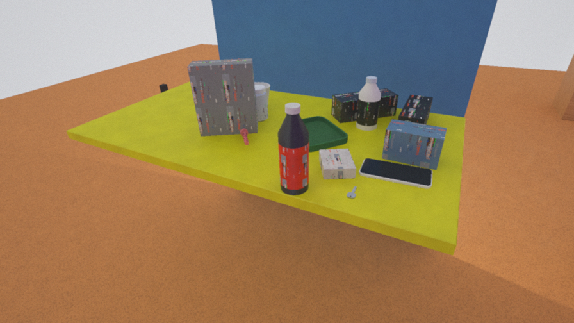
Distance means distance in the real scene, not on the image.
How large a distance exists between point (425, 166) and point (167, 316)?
1.177m

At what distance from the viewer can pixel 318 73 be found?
1392mm

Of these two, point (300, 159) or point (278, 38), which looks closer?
point (300, 159)

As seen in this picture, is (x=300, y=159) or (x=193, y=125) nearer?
(x=300, y=159)

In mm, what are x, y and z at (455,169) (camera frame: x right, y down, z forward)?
(403, 19, 741)

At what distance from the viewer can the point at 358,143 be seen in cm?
86.7

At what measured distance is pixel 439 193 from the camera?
2.182 feet

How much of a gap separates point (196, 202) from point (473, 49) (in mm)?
1622

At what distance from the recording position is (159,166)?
7.605 feet

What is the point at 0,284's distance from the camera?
1.453 m

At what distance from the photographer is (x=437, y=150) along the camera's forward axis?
716 mm

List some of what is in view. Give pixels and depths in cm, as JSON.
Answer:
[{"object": "tray", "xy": [323, 134], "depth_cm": 91.8}, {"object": "bottle", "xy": [293, 152], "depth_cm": 61.9}, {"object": "box", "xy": [337, 164], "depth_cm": 72.4}]

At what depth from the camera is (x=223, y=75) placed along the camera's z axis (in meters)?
0.850

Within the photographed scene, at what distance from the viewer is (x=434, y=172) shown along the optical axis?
73.5 cm

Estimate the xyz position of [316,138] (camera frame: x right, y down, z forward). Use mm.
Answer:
(84, -68, 898)

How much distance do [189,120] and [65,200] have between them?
4.936 feet

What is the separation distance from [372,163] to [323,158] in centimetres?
12.2
